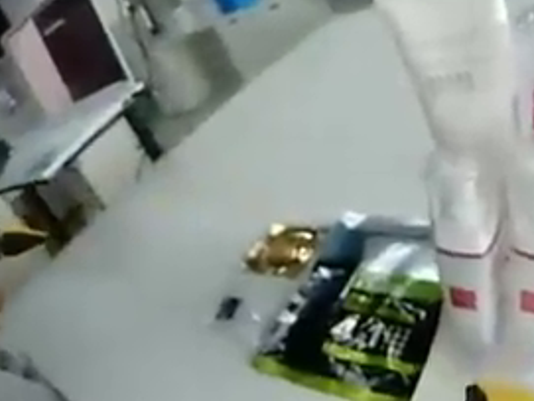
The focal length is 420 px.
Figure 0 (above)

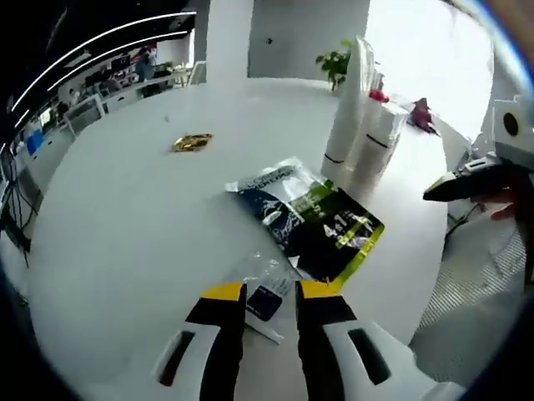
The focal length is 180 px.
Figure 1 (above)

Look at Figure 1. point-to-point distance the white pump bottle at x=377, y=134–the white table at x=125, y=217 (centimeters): 29.9
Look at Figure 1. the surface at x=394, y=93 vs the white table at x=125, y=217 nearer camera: white table at x=125, y=217
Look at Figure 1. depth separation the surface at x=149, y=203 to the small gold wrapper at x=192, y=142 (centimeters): 10.0
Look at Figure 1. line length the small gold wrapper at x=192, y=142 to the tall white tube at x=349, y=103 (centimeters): 25.5
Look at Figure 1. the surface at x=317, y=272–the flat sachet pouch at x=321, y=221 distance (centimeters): 5.4
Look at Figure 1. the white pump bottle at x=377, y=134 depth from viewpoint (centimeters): 14.7
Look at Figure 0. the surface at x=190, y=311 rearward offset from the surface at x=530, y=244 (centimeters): 20.5
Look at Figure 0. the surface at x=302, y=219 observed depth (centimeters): 39.6
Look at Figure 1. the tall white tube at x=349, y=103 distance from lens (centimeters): 15.1
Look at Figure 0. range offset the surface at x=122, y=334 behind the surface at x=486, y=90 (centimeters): 19.4
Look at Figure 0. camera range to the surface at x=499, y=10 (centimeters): 14.7
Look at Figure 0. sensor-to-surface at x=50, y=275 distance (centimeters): 54.5
